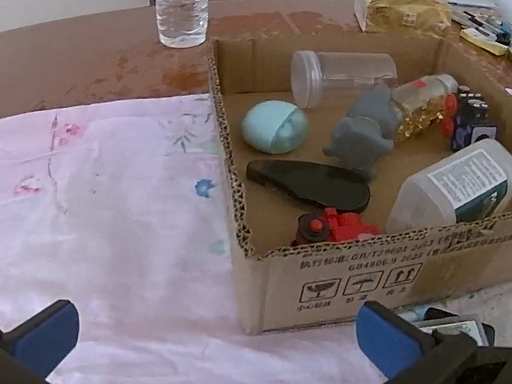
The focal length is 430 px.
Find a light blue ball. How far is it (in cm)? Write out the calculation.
Pixel: (275, 127)
Edges: (241, 127), (308, 127)
Apparent size = 308 − 241 = 67 px
Physical size ≈ 5.3 cm
Distance = focal length × physical size ÷ apparent size = 430 × 5.3 ÷ 67 = 34.0 cm
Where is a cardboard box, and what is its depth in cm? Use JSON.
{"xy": [281, 282], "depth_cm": 19.8}
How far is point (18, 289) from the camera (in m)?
0.255
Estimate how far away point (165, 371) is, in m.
0.222
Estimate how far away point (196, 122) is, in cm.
38.2
